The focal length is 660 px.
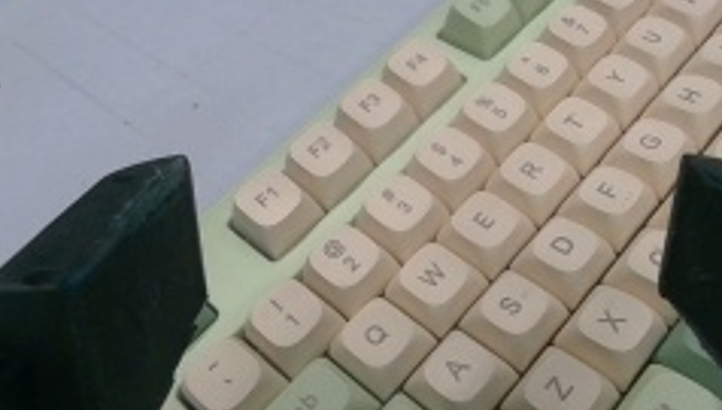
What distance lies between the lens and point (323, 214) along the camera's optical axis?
17.0 cm

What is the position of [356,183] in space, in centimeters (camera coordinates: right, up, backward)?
(-0.1, 0.5, -17.3)

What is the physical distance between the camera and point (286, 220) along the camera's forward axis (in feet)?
0.536

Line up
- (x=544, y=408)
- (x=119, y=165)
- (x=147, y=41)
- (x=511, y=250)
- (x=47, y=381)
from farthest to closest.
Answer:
(x=147, y=41)
(x=119, y=165)
(x=511, y=250)
(x=544, y=408)
(x=47, y=381)

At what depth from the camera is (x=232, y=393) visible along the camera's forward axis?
5.47 inches

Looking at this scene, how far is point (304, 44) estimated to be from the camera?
267mm

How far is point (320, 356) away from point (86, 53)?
8.41 inches

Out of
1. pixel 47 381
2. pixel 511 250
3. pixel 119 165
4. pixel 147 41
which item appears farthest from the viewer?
pixel 147 41

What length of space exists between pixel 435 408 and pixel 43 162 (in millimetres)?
194

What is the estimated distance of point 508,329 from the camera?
0.137 m

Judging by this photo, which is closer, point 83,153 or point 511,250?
point 511,250

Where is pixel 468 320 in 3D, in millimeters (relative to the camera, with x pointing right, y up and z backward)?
(24, -25, -143)

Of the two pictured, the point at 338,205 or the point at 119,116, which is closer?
the point at 338,205

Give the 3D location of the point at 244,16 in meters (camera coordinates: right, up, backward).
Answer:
(-0.049, 0.080, -0.289)

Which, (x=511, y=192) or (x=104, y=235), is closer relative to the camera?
(x=104, y=235)

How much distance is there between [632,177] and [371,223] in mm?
63

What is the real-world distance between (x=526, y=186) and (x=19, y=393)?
0.118m

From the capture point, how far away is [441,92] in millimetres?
184

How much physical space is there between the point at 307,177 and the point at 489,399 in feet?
0.235

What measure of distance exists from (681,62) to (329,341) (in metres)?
0.121

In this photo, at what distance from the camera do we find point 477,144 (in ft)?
0.545

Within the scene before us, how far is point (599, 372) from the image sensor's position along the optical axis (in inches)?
5.14

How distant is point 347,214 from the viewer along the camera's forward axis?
0.168 metres
